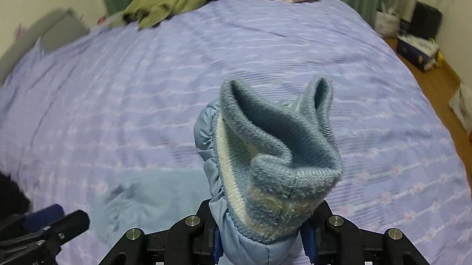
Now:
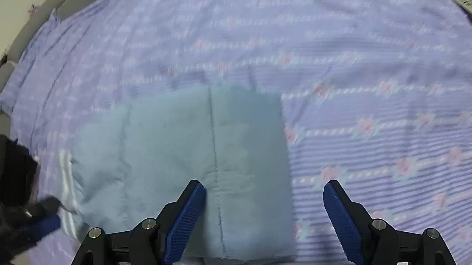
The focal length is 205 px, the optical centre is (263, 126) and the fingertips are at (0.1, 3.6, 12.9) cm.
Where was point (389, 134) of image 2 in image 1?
[335, 190]
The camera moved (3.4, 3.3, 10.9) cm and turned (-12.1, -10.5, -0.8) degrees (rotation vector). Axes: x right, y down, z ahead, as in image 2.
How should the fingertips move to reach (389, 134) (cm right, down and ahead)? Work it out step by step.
Same point in image 1: (335, 190)
Lens distortion: too large to triangulate
Estimated depth ~ 19.0 cm
Right of the camera ~ 13.6 cm
Down from the camera ~ 0.9 cm
Offset = (right, down, depth) - fingertips = (13.6, 0.9, 19.0) - (0.1, 3.6, 12.9) = (13.5, -2.7, 6.1) cm
Between the fingers? no
